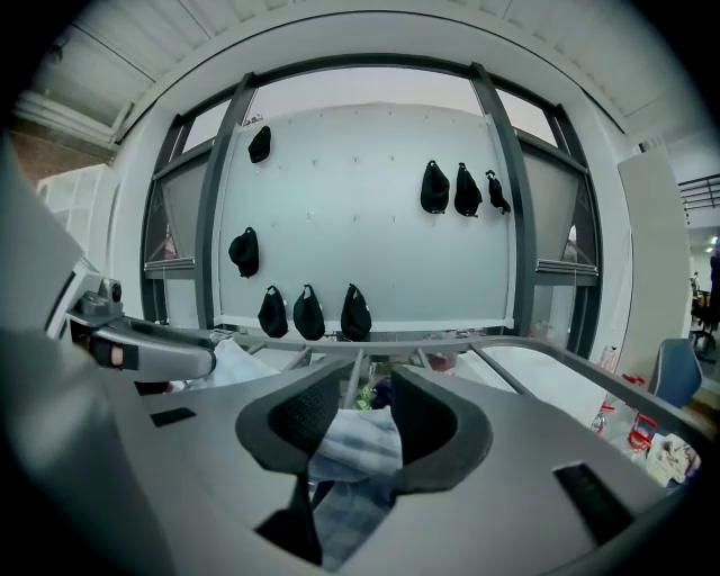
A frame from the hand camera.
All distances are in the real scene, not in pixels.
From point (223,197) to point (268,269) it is five hundred forty-seven millimetres.
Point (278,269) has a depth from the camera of seven hundred eighty-two millimetres.
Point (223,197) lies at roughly seven hundred sixty-six millimetres from the camera.
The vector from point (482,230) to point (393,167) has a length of five hundred twenty-four millimetres.
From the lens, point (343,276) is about seven hundred sixty-two millimetres away.
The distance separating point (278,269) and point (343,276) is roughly three hundred twenty-nine millimetres.
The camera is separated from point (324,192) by seven hundred forty-three millimetres.
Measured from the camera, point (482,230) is seven hundred five millimetres away.
